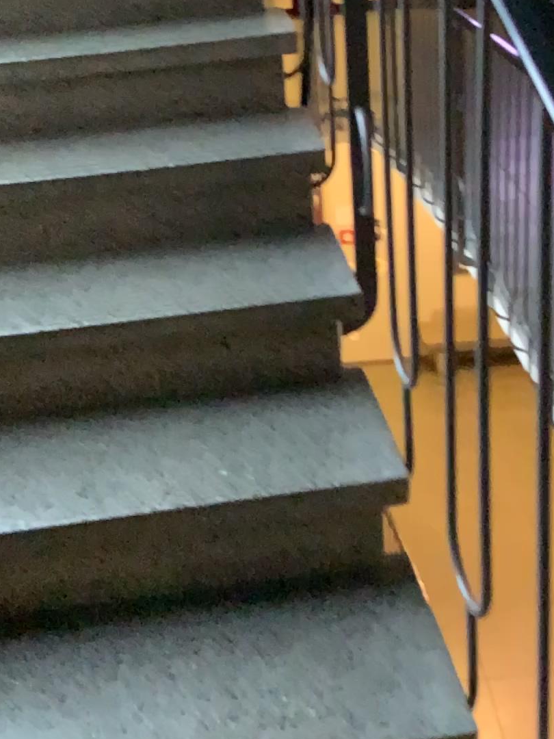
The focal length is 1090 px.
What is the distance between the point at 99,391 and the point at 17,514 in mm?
309

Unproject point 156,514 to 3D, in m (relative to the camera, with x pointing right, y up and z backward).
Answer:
(-0.17, -0.20, -1.51)

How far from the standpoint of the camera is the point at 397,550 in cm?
161

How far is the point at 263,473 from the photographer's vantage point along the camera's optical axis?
1.55 metres

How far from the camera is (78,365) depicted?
5.75ft

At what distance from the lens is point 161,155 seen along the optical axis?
1951mm

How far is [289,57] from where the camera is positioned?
83.0 inches

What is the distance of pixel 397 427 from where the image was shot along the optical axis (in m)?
1.65

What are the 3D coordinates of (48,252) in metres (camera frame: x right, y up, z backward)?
(-0.41, 0.21, -1.94)

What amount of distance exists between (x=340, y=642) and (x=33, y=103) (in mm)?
1249

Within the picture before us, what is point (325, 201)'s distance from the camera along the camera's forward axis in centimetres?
195

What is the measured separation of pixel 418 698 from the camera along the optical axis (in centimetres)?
138

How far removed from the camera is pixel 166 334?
68.4 inches

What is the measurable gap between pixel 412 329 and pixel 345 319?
0.24 meters

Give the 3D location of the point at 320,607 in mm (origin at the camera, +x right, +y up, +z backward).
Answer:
(60, -329, -1546)
